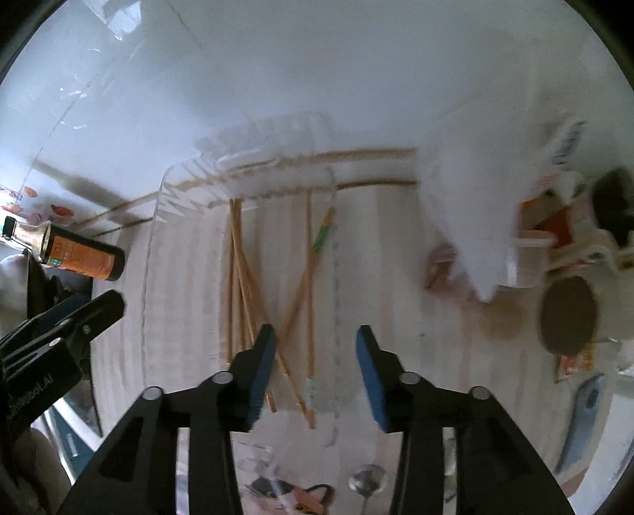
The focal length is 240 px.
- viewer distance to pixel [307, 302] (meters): 0.246
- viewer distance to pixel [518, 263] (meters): 0.127
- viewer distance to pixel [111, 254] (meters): 0.297
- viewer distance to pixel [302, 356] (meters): 0.238
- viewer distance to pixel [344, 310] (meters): 0.237
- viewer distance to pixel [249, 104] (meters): 0.148
